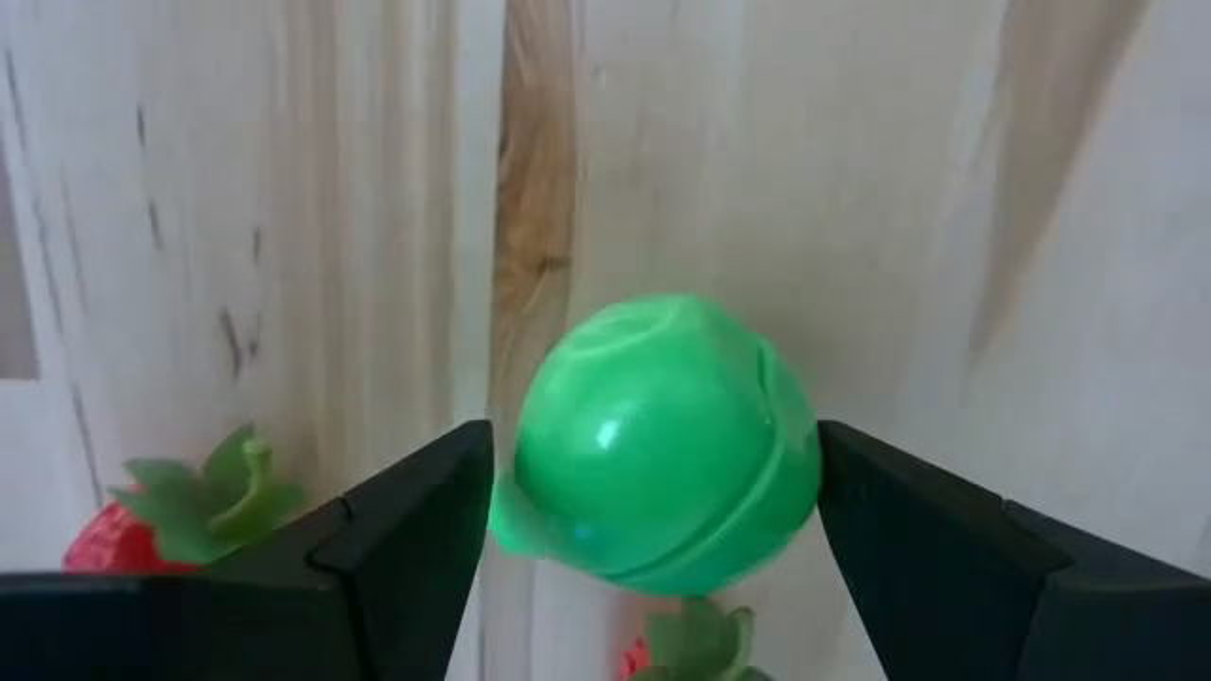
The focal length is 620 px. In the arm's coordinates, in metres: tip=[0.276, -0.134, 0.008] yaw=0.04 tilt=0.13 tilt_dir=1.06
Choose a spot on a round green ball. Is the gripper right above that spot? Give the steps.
Round green ball: at (653, 445)
Spot straight below the gripper: (666, 452)
Gap right in the picture ≈ -0.005 m
Gap up in the picture ≈ 0.010 m
Picture right, in the arm's axes = (cos(yaw), sin(yaw)) = (cos(0.04), sin(0.04)) = (0.999, 0.040)
Picture up, in the arm's axes = (-sin(yaw), cos(yaw)) = (-0.040, 0.999)
Move = gap right × picture right + gap up × picture up = -0.005 × (0.999, 0.040) + 0.010 × (-0.040, 0.999) = (-0.005, 0.010) m
Goal = tip + move = (0.276, -0.134) + (-0.005, 0.010) = (0.271, -0.124) m
Distance to move = √((-0.005)² + 0.010²) = 0.011 m
Lined up (within 0.02 m)? 0.011 < 0.02, so yes
